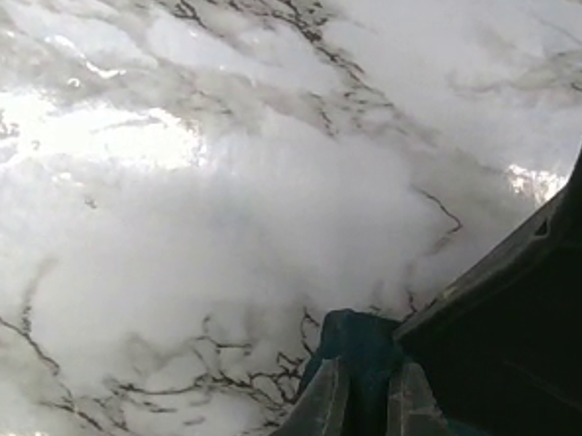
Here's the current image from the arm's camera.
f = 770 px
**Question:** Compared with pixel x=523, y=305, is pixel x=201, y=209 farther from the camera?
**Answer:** yes

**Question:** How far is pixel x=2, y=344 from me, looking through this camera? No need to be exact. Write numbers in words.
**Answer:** one hundred eighty-eight millimetres

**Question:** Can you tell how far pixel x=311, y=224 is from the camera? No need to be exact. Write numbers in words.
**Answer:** one hundred ninety-eight millimetres

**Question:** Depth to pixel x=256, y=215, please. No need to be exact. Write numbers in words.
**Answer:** one hundred ninety-six millimetres

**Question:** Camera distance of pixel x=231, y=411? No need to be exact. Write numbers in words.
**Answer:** one hundred ninety-six millimetres

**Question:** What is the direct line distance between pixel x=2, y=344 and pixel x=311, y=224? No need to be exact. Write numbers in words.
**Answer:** seventy-eight millimetres

